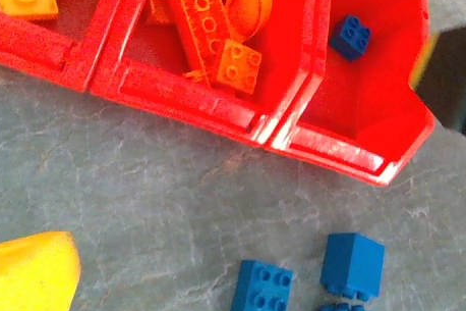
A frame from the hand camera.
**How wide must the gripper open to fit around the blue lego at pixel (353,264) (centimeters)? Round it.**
4 centimeters

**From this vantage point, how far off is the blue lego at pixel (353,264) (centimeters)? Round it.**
29 centimeters

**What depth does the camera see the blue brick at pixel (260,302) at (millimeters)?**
259 millimeters

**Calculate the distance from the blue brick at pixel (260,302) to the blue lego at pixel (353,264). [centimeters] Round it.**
8 centimeters

